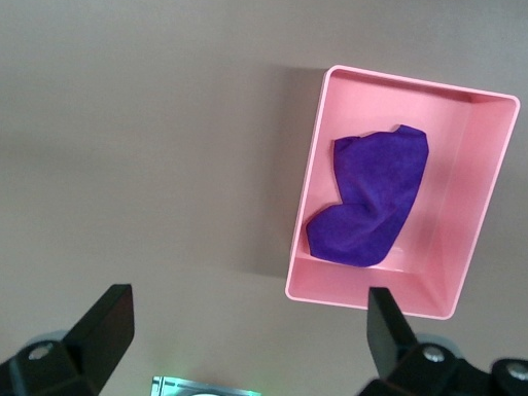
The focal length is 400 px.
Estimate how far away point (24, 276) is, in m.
0.64
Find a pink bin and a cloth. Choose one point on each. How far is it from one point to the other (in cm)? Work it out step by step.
Pink bin: pixel (467, 123), depth ≈ 57.8 cm
Cloth: pixel (380, 165), depth ≈ 57.1 cm
Gap in the image plane ≈ 14.3 cm
Depth gap = 57.8 − 57.1 = 0.7 cm
Total distance = √(gap in the image plane² + depth gap²) = √(14.3² + 0.7²) = 14.3 cm
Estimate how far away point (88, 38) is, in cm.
54.6
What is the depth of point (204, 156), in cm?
59.2
